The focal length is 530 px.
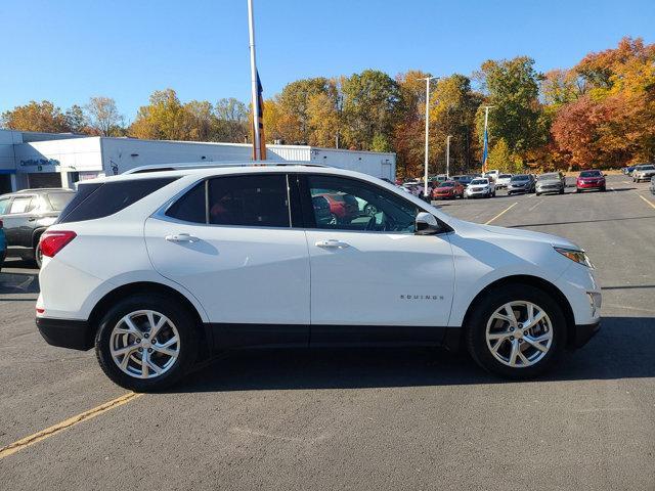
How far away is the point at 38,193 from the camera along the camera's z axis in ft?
38.2

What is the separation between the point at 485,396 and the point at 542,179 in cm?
3752

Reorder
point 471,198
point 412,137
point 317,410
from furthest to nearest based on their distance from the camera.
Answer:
1. point 412,137
2. point 471,198
3. point 317,410

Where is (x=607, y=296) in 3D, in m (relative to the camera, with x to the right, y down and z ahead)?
(3.83, 0.69, 7.26)

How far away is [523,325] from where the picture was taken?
4312mm

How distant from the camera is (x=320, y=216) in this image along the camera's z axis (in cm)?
434

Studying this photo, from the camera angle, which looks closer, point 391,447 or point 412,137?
point 391,447

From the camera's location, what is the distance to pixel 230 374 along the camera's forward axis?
4.72 metres

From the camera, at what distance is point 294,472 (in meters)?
3.14

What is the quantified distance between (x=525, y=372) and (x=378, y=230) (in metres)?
1.68

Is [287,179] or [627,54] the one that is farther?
[627,54]

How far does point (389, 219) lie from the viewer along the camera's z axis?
4.35 m

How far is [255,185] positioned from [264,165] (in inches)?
10.3

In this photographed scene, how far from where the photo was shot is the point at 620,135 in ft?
220

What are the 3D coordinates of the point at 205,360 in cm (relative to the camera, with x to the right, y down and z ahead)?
(-117, 110, 509)

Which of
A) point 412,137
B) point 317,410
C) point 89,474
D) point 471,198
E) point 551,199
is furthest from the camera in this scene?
point 412,137

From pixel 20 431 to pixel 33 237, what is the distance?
8.74m

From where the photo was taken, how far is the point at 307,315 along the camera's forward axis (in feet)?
13.8

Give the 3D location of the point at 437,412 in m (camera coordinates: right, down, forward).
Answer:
(0.80, 1.21, 3.85)

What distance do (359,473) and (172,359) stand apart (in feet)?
6.28

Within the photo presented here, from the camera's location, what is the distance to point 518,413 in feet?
12.5

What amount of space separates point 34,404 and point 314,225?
8.64ft
